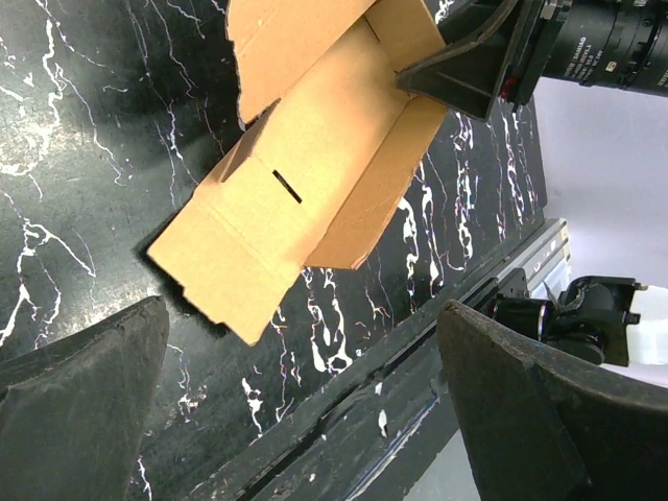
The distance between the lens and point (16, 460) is 70 mm.
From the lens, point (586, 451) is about 73 mm away.
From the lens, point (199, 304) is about 256 mm away.
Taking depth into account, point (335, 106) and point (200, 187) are 137 mm apart.
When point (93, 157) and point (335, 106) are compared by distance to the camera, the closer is point (93, 157).
